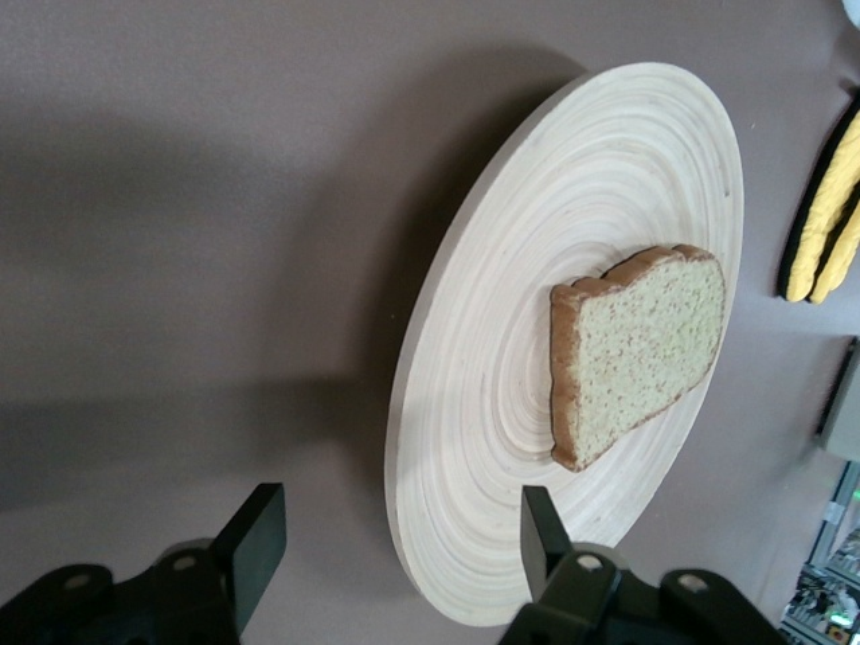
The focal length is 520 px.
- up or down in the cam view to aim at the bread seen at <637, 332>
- up
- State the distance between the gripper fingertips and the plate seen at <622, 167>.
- around 209 mm
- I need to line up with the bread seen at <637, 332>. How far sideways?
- right by 131 mm
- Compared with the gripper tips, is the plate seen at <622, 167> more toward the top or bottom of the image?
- top
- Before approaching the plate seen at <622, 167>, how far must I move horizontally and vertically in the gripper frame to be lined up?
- right by 108 mm, then up by 136 mm
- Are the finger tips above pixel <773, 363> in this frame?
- no
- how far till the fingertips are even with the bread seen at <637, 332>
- around 149 mm
